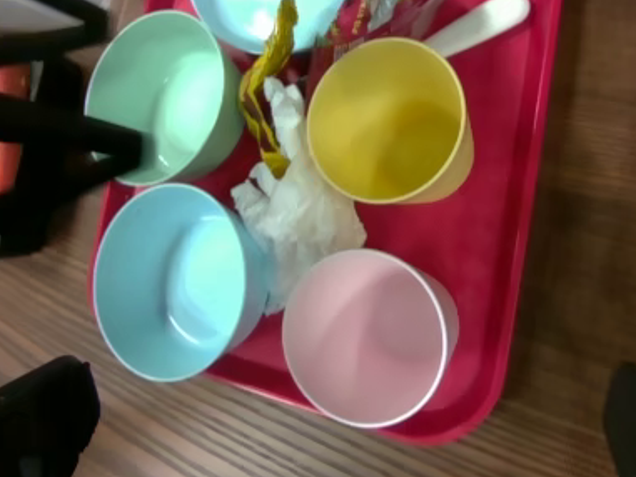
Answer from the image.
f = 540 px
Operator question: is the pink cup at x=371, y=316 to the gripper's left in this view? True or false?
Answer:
false
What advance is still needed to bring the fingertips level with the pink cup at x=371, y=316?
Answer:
7.0 inches
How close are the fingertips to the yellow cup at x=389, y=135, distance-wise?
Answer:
9.0 inches
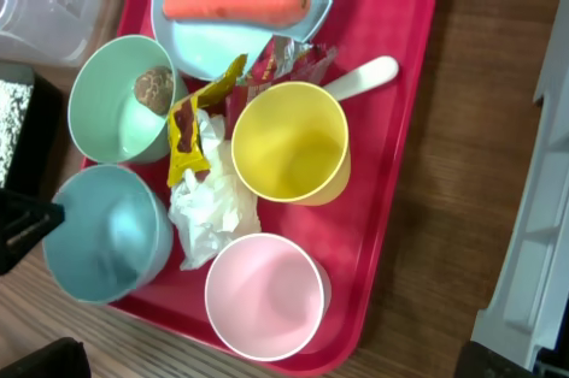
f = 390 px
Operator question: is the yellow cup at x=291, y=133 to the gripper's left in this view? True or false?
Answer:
false
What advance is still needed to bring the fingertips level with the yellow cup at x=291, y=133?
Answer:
8.6 inches
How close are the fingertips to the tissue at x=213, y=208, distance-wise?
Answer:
8.1 inches
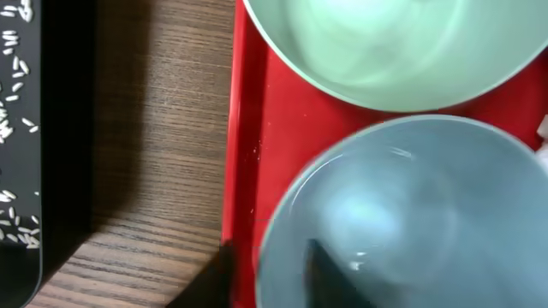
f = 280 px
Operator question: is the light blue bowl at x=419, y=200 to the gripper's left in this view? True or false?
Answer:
false
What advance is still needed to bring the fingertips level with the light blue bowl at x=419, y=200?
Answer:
1.3 inches
